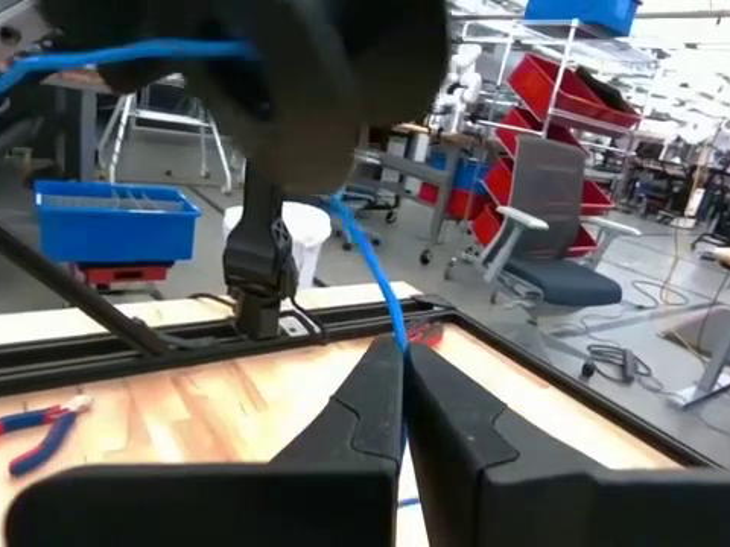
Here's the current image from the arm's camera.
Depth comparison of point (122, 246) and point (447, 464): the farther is point (122, 246).
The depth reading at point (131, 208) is 6.1 ft.
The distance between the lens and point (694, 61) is 14.4 ft.
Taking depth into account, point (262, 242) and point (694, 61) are 17.1 ft apart.
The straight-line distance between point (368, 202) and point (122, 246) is 7.7 ft.
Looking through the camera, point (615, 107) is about 10.7 ft away.
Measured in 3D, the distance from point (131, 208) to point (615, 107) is 9.9 ft.
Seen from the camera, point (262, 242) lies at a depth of 1.9 ft.
